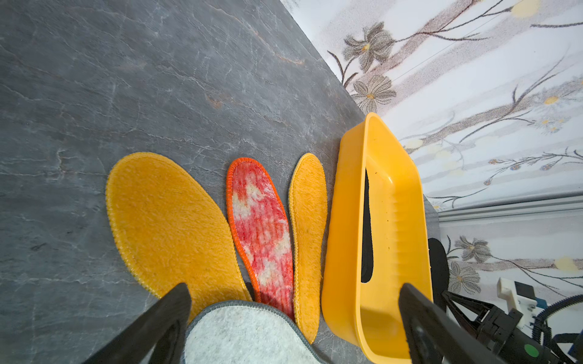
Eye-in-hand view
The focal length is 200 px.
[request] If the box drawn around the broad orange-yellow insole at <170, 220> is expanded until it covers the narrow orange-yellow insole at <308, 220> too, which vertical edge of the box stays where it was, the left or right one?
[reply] left
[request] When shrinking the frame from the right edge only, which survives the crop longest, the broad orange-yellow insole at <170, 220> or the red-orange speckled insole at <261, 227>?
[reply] the broad orange-yellow insole
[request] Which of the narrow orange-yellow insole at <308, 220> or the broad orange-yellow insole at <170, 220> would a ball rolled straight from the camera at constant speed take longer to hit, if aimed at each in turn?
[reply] the narrow orange-yellow insole
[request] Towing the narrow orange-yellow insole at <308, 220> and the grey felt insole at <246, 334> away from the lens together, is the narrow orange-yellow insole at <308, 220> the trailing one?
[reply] no
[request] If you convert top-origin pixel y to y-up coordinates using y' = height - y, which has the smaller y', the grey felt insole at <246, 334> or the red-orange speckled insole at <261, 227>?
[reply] the grey felt insole
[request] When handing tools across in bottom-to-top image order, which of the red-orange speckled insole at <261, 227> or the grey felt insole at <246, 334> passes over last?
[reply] the red-orange speckled insole
